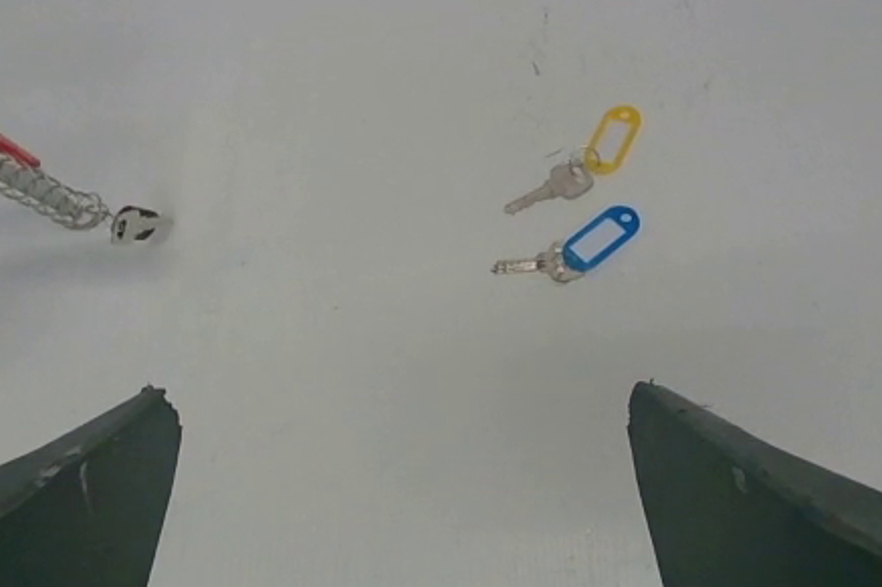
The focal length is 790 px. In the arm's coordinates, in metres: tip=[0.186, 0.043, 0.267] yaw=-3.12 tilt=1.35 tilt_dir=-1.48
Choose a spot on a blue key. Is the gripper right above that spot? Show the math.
Blue key: at (614, 226)
Going straight down, the gripper lands at: (564, 577)
Gap right in the image ~ 0.044 m
Gap up in the image ~ 0.182 m
Image right, in the arm's axes = (cos(yaw), sin(yaw)) = (cos(-3.12), sin(-3.12)) = (-1.000, -0.022)
Image up, in the arm's axes = (-sin(yaw), cos(yaw)) = (0.022, -1.000)
Move = gap right * image right + gap up * image up = 0.044 * (-1.000, -0.022) + 0.182 * (0.022, -1.000) = (-0.040, -0.183) m
Target = tip + move = (0.186, 0.043) + (-0.040, -0.183) = (0.146, -0.140) m
Length of the move = sqrt((-0.040)**2 + (-0.183)**2) = 0.187 m
Lined up (within 0.02 m)? 0.187 >= 0.02, so no
